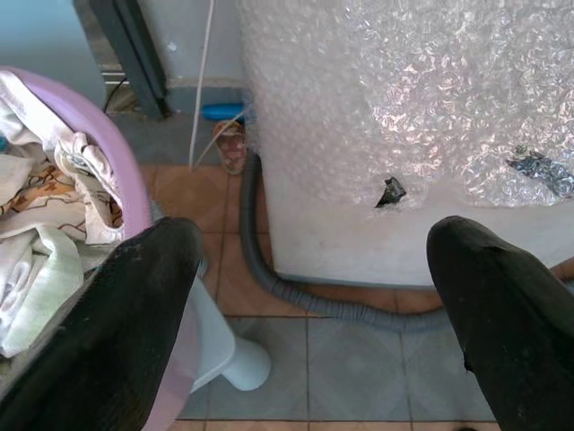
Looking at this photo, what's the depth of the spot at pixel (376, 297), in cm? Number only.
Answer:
79.2
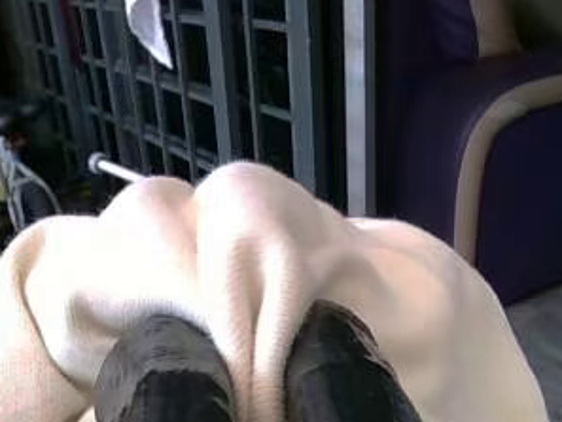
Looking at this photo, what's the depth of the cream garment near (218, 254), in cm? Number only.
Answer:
9.1
